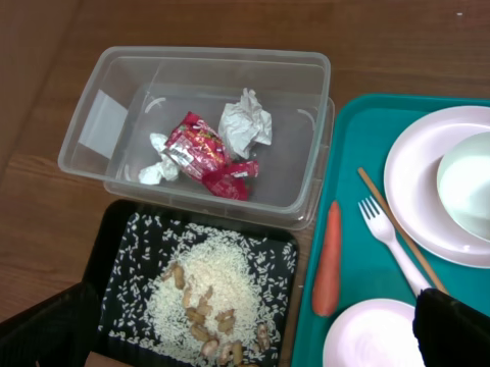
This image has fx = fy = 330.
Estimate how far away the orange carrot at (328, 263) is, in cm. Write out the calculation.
True span ≈ 13.1 cm
Edge pixels: (324, 316), (334, 201)
Span in the image = sqrt((334 - 324)^2 + (316 - 201)^2) = 115 px
Distance from the camera = focal length * true span / span in the image = 330 * 13.1 / 115 = 37.6 cm
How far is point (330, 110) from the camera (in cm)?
44.4
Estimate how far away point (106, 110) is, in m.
0.458
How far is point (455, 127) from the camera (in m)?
0.394
